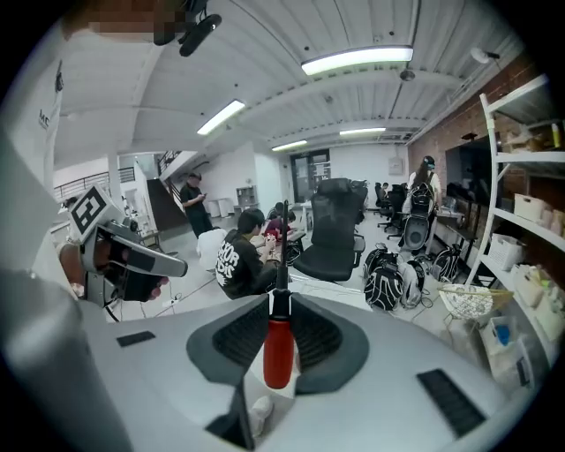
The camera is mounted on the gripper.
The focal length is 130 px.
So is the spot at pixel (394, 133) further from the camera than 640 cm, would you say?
no

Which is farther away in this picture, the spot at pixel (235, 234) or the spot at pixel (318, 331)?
the spot at pixel (235, 234)

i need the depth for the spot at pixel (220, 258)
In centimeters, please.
102.5 cm

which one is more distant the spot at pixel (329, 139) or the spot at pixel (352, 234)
the spot at pixel (329, 139)

